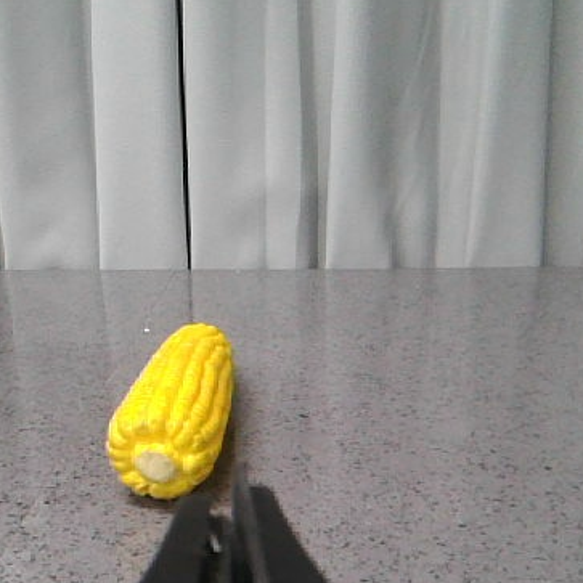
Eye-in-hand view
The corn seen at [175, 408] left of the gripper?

yep

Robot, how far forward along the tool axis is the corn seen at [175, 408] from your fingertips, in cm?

22.0 cm

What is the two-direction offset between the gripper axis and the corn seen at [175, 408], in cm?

2.1 cm to the left and 8.3 cm down

